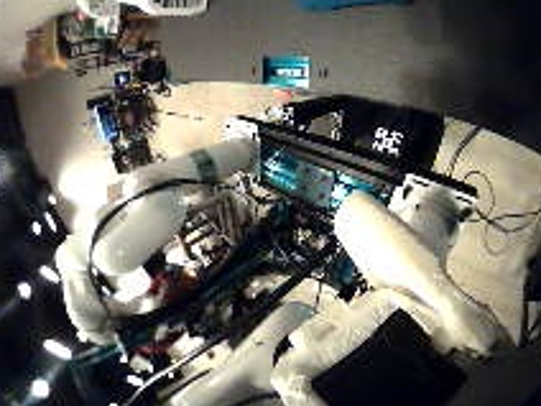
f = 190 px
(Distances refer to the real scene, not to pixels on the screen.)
The point at (432, 105) and the point at (223, 225) are 117.7 in apart.
In this image, the depth of the point at (429, 98) is roughly 5.7 in.
Of the two, the point at (223, 225) and the point at (233, 98), the one nearest the camera is the point at (233, 98).
The camera is separated from the point at (312, 44) by 7.8 in.
The photo places the point at (294, 136) at a depth of 15.7 in.
From where the picture was taken, the point at (432, 105) is about 5.8 in away.
The range from the camera to the point at (297, 39) is 8.1 in.
